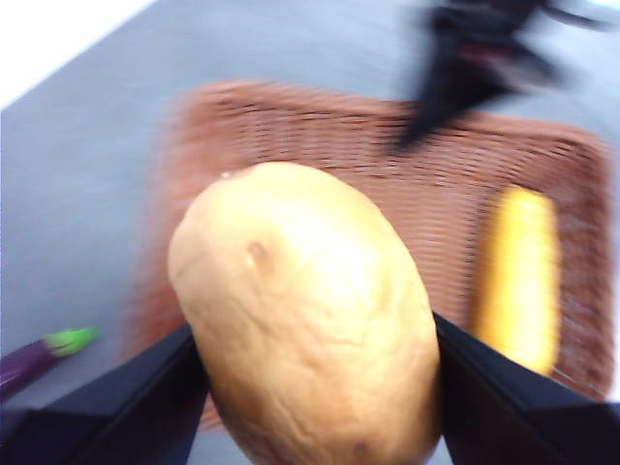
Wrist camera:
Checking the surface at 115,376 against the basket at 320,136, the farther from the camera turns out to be the basket at 320,136.
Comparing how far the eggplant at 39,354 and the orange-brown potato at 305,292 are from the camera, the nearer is the orange-brown potato.
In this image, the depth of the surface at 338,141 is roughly 13.0 inches.
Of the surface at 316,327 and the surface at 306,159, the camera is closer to the surface at 316,327.
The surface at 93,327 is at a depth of 17.8 inches.
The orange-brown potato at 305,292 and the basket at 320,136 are 10.2 inches apart.
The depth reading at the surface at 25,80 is 24.6 inches.
